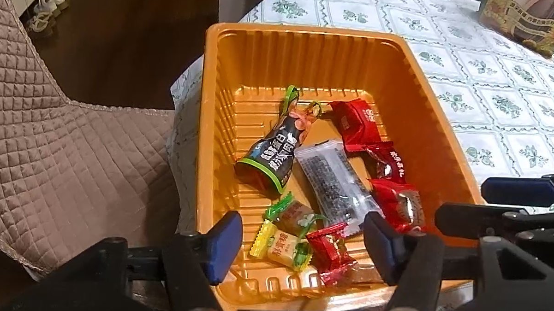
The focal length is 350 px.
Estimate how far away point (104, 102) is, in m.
1.248
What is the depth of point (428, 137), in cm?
30.2
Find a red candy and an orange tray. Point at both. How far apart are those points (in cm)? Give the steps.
Red candy: pixel (354, 116), depth ≈ 33.0 cm
Orange tray: pixel (252, 62), depth ≈ 34.7 cm
Gap across the image ≈ 11.7 cm
Depth gap = 34.7 - 33.0 = 1.7 cm
Distance = sqrt(gap across the image^2 + depth gap^2) = sqrt(11.7^2 + 1.7^2) = 11.8 cm
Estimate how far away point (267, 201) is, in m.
0.285
